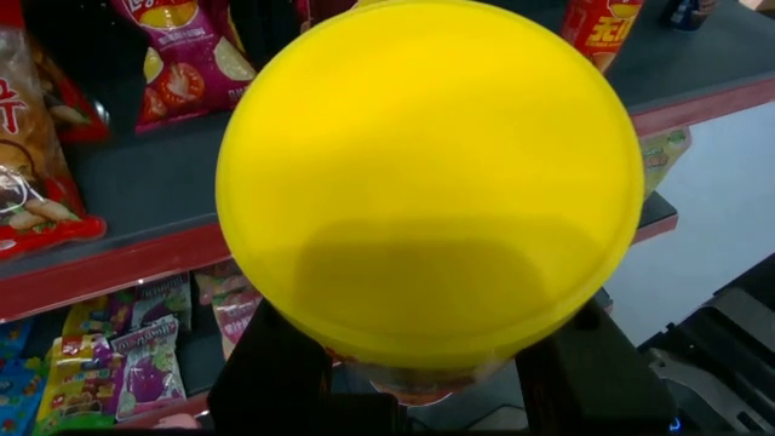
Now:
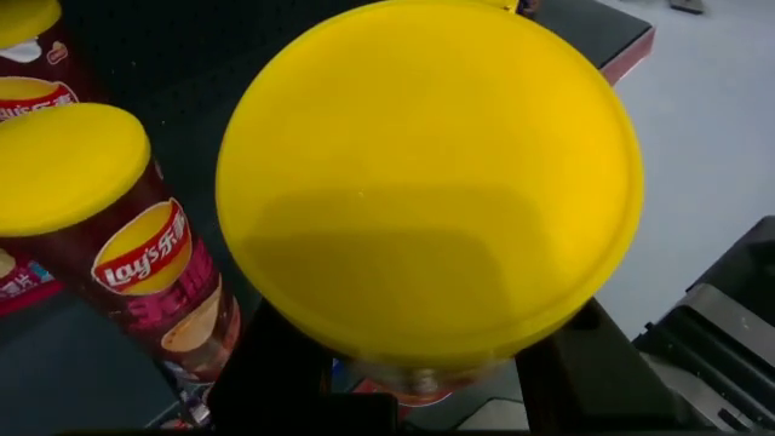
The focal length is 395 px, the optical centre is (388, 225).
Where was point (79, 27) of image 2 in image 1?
out of view
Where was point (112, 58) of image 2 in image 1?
out of view
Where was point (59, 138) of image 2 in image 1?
out of view
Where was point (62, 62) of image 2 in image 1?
out of view
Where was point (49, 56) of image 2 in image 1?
out of view
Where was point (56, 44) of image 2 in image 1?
out of view
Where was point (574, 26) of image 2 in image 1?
[740, 37]
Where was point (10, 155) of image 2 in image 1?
out of view
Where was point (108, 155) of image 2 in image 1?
out of view
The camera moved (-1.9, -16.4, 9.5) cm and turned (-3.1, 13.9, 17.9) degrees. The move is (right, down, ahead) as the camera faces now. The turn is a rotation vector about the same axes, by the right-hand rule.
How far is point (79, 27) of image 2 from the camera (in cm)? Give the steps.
Same point in image 1: out of view, so can't triangulate
Estimated depth ≈ 34.2 cm
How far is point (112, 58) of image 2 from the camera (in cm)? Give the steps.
Same point in image 1: out of view, so can't triangulate
Estimated depth ≈ 37.2 cm
